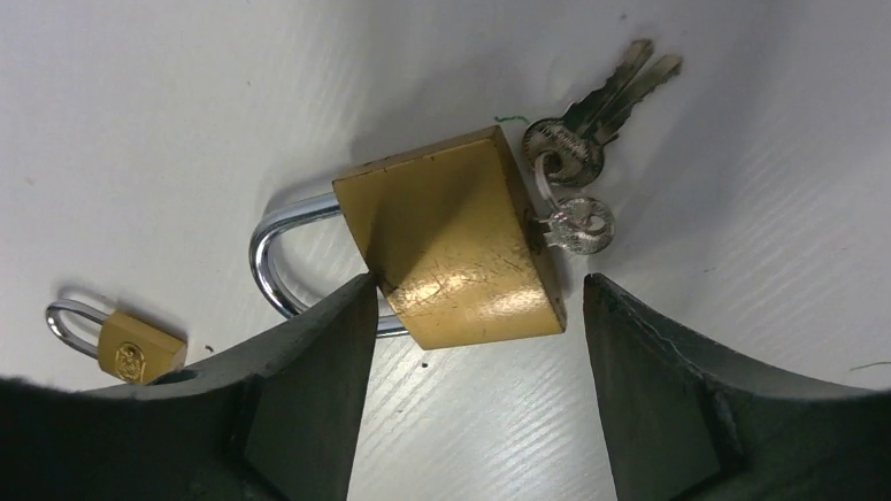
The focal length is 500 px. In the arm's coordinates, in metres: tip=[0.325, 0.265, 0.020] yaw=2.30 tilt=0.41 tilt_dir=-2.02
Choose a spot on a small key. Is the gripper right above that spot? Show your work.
Small key: at (574, 136)
Spot straight below the gripper: (479, 282)
Gap right in the image ≈ 0.024 m
Gap up in the image ≈ 0.045 m
Image right, in the arm's axes = (cos(yaw), sin(yaw)) = (cos(2.30), sin(2.30)) = (-0.666, 0.746)
Image up, in the arm's axes = (-sin(yaw), cos(yaw)) = (-0.746, -0.666)
Move = gap right × image right + gap up × image up = 0.024 × (-0.666, 0.746) + 0.045 × (-0.746, -0.666) = (-0.050, -0.012) m
Target = tip + move = (0.325, 0.265) + (-0.050, -0.012) = (0.275, 0.253) m
Distance to move = √((-0.050)² + (-0.012)²) = 0.051 m
Lined up (within 0.02 m)? 0.051 ≥ 0.02, so no
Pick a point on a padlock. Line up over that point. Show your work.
Padlock: at (140, 352)
Spot straight below the gripper: (479, 282)
Gap right in the image ≈ -0.144 m
Gap up in the image ≈ -0.056 m
Image right, in the arm's axes = (cos(yaw), sin(yaw)) = (cos(2.30), sin(2.30)) = (-0.666, 0.746)
Image up, in the arm's axes = (-sin(yaw), cos(yaw)) = (-0.746, -0.666)
Move = gap right × image right + gap up × image up = -0.144 × (-0.666, 0.746) + (-0.056) × (-0.746, -0.666) = (0.138, -0.070) m
Target = tip + move = (0.325, 0.265) + (0.138, -0.070) = (0.463, 0.195) m
Distance to move = √(0.138² + (-0.070)²) = 0.155 m
Already lined up (within 0.02 m)? 0.155 ≥ 0.02, so no
